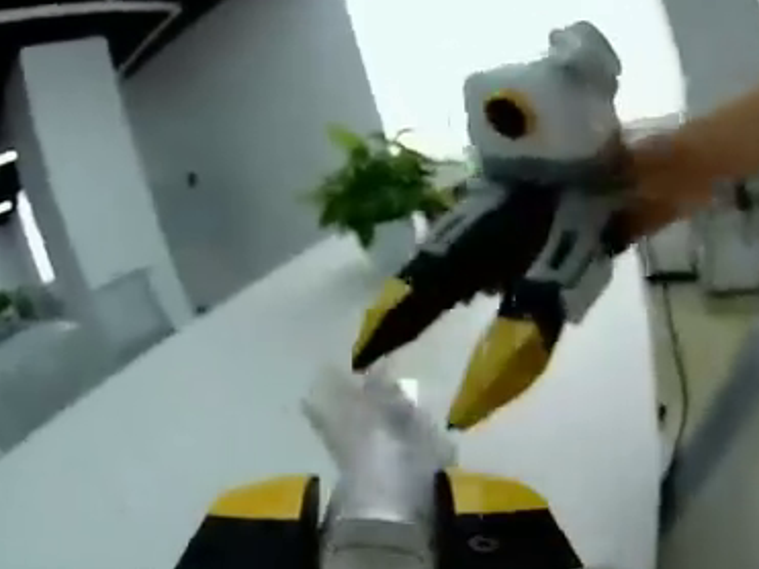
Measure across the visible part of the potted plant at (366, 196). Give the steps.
True size ≈ 26.6 cm
Endpoints: (342, 231), (404, 146)
Size in pixels = √((404 − 342)² + (231 − 146)²) = 105 px
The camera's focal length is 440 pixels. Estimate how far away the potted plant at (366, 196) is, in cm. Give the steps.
Distance from the camera = focal length × true size ÷ size in pixels = 440 × 26.6 ÷ 105 = 111.5 cm
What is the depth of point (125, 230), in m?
2.54
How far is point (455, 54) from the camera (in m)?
2.09
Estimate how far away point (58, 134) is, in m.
2.06
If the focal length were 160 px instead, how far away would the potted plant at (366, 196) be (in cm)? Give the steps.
Distance from the camera = focal length × true size ÷ size in pixels = 160 × 26.6 ÷ 105 = 40.5 cm
